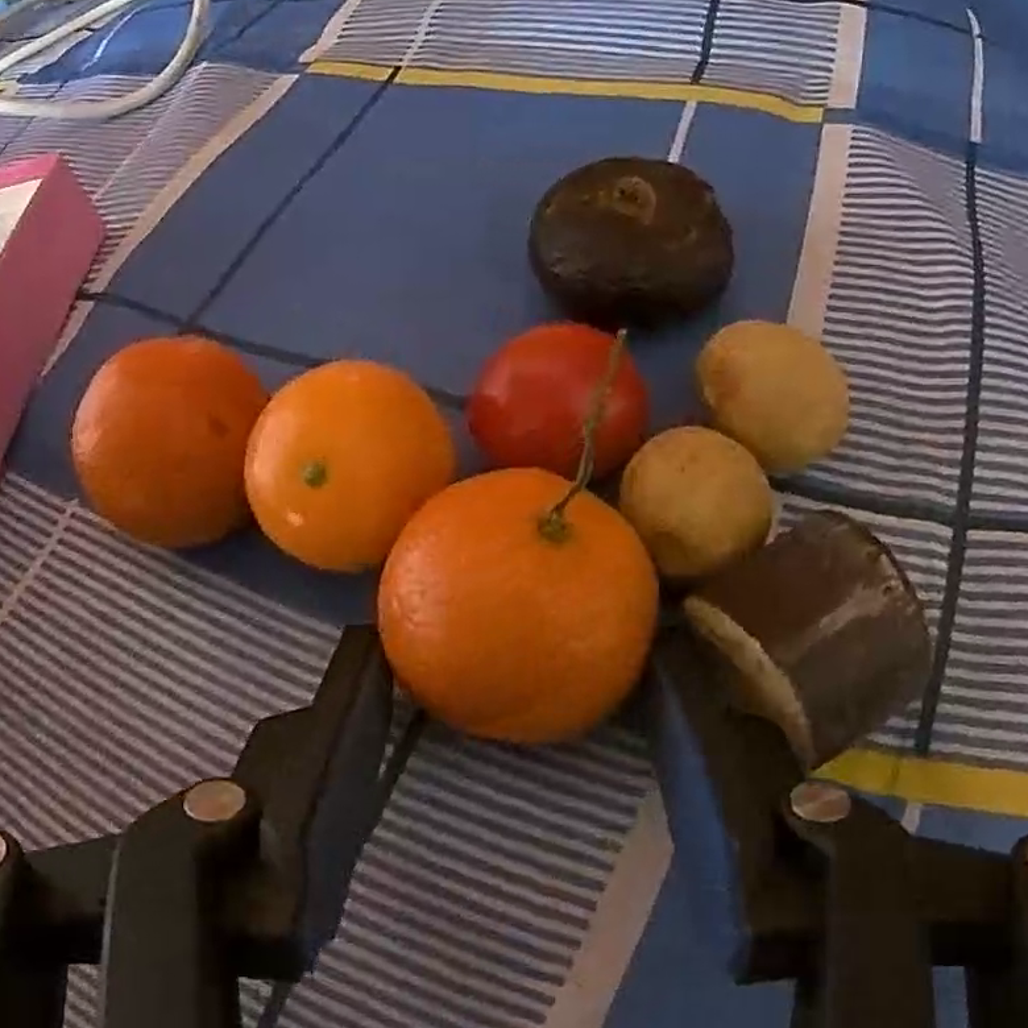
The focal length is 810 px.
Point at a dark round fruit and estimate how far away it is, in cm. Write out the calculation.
Position in the image: (631, 257)
Edge pixels: (527, 247), (732, 236)
Size in the image = √((732 - 527)² + (247 - 236)²) = 205 px
Actual size ≈ 4.2 cm
Depth = focal length · actual size / size in the image = 810 · 4.2 / 205 = 16.6 cm
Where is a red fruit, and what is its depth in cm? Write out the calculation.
Position in the image: (556, 398)
Edge pixels: (474, 384), (649, 414)
Size in the image = √((649 - 474)² + (414 - 384)²) = 178 px
Actual size ≈ 3.1 cm
Depth = focal length · actual size / size in the image = 810 · 3.1 / 178 = 14.1 cm
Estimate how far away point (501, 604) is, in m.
0.102
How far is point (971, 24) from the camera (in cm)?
19.4
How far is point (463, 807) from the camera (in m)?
0.116
